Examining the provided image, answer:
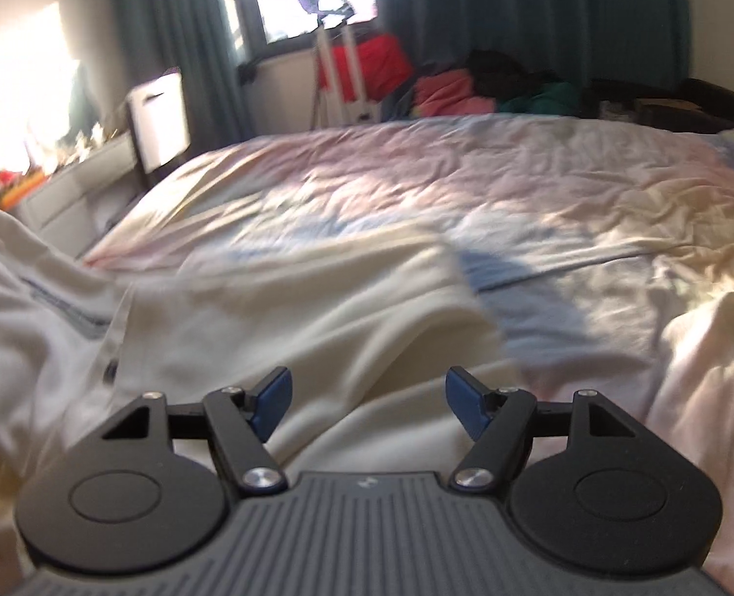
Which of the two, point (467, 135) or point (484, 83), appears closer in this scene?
point (467, 135)

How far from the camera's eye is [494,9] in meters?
1.05

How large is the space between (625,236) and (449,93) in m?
1.11

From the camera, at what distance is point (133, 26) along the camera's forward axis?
121.7cm

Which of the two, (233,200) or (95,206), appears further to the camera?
(95,206)

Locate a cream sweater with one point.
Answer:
(276, 317)

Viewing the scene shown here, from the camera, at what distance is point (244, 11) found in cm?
132.8

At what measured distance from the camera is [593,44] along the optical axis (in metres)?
0.98

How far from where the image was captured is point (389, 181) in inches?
18.82

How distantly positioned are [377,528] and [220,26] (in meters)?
1.95

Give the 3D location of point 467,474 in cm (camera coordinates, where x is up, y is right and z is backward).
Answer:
(-3.2, 1.8, -5.8)

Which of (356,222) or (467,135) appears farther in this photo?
(467,135)

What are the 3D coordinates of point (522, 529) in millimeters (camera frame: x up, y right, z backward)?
(-35, 23, -43)

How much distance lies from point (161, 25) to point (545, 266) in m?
2.07

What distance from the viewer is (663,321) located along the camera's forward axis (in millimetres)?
213

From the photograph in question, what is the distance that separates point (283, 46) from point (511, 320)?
178.3 cm

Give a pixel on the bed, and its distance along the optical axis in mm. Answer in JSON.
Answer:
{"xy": [534, 181], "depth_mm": 409}

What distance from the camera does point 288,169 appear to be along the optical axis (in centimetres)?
57.9

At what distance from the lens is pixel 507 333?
0.24m
